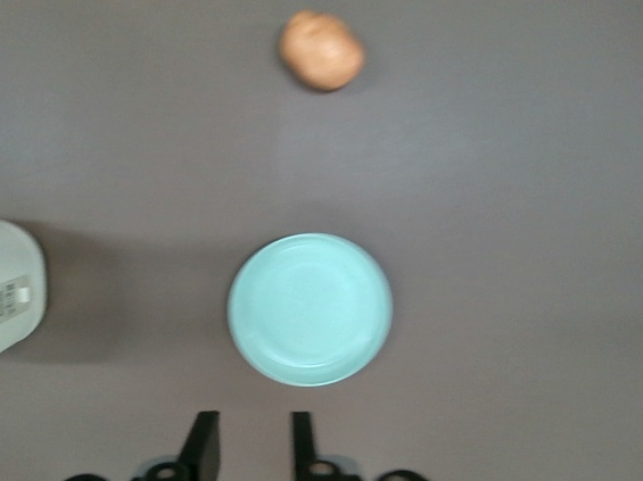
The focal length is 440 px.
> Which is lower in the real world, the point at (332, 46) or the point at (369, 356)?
The point at (369, 356)
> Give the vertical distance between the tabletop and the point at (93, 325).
0.0 centimeters
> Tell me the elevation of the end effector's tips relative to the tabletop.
41.6 centimeters
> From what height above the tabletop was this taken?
55.8 centimeters
